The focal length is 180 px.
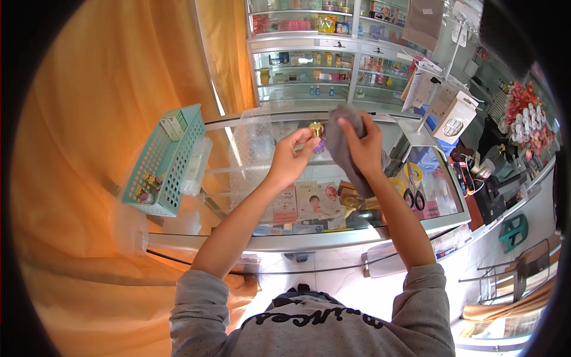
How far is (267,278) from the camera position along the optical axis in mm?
1235

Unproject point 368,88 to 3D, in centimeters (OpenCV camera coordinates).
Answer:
(80.9, -106.8, 151.0)

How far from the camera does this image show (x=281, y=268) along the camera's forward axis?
1.23m

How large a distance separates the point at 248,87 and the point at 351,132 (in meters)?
1.56

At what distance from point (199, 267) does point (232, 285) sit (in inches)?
32.90

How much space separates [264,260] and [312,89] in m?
1.60

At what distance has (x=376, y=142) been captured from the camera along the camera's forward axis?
0.908ft

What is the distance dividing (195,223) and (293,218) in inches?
13.41

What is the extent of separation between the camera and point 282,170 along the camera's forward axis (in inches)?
11.83

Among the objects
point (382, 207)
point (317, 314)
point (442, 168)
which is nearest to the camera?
point (317, 314)

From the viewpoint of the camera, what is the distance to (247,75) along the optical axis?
1.35 metres

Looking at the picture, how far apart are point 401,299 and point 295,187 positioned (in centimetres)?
44.1

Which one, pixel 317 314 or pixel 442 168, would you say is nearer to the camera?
pixel 317 314

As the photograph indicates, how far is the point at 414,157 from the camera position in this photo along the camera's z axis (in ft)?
1.84

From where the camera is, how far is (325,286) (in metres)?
1.18

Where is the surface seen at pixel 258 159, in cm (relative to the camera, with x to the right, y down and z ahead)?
(-6.9, -7.6, 40.6)

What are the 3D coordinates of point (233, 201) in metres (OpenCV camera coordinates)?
(-0.114, 0.018, 0.359)

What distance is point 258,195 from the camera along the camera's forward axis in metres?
0.29

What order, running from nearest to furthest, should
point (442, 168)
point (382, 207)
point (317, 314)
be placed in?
point (317, 314), point (382, 207), point (442, 168)

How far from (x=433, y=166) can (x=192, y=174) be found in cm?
83.5

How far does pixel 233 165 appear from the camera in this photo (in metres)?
0.40

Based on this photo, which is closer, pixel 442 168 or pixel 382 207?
pixel 382 207
